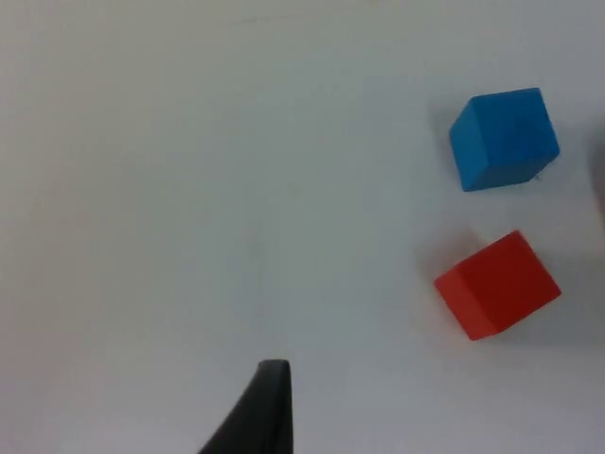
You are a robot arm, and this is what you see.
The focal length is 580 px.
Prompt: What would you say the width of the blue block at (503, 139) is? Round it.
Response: about 3 in

